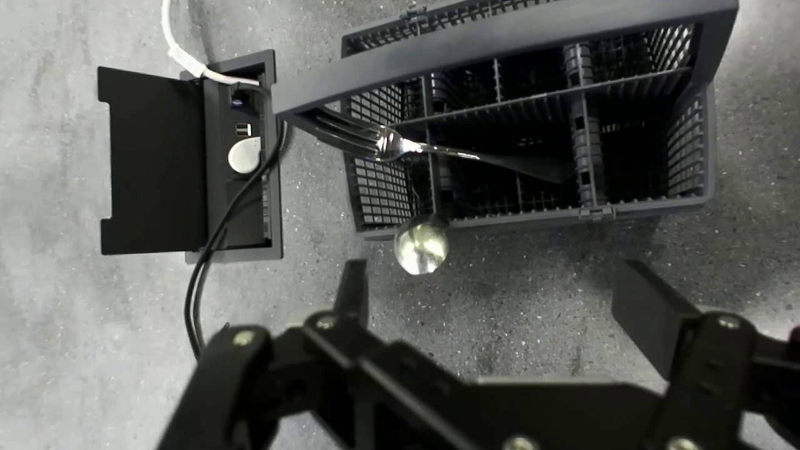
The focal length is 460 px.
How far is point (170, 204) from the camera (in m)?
0.52
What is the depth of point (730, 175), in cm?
34.3
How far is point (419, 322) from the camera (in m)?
0.43
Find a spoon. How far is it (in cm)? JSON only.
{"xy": [422, 249], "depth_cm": 28.5}
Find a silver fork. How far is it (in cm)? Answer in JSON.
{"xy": [409, 147], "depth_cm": 31.1}
